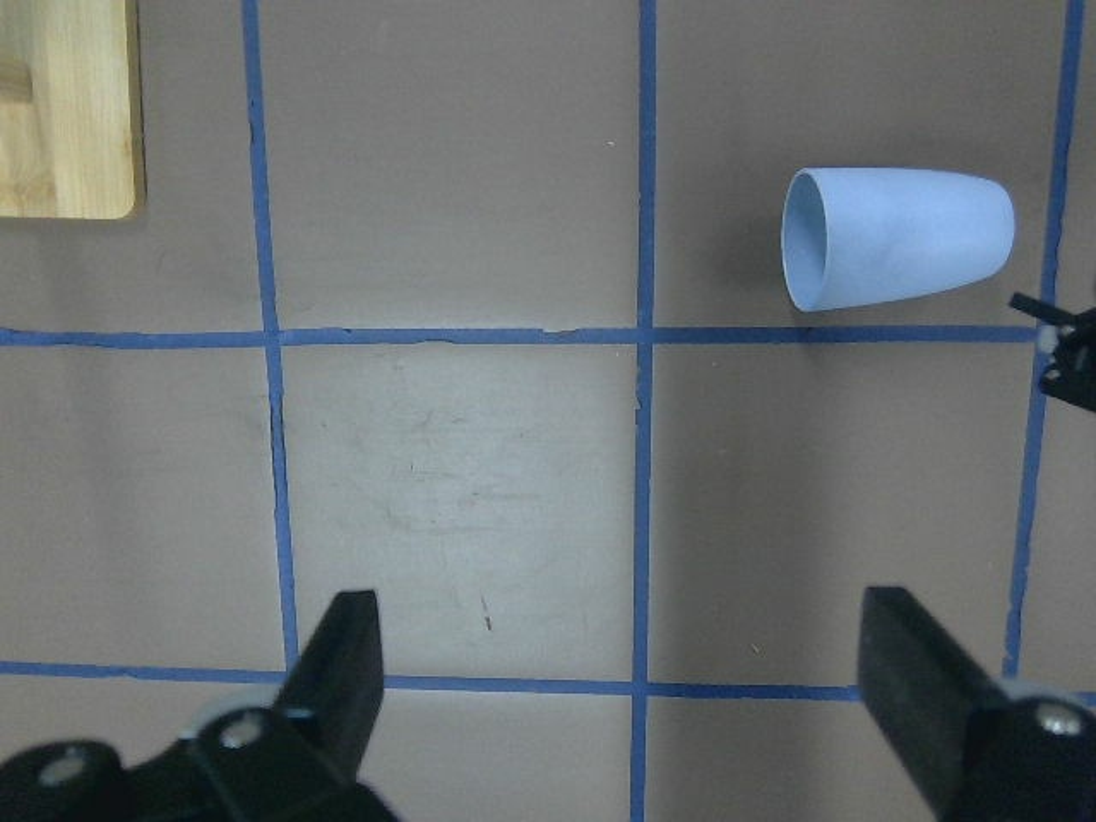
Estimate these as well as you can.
how wide the cup is, in millimeters? Tell me briefly.
Looks like 70 millimetres.
Estimate the distance from the camera to the cup. Measure in millimeters. Tell me briefly.
Close to 412 millimetres.
